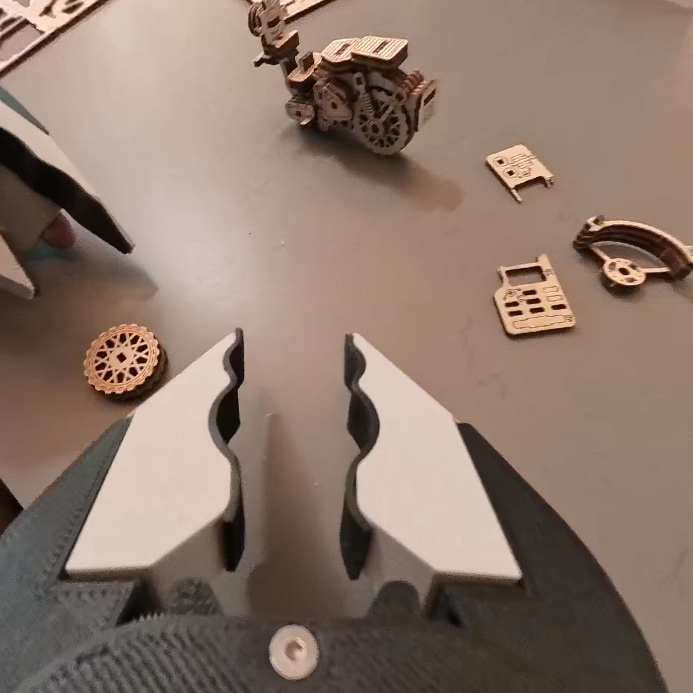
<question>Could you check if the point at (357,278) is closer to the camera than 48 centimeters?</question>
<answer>yes</answer>
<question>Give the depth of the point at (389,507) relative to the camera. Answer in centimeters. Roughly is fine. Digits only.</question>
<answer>7</answer>
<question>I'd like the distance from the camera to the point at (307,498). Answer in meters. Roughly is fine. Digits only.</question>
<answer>0.15</answer>
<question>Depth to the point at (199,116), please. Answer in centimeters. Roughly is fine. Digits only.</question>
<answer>25</answer>
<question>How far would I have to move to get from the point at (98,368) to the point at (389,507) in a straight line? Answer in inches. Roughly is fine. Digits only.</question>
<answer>6</answer>
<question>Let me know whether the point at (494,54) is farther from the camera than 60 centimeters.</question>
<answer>no</answer>
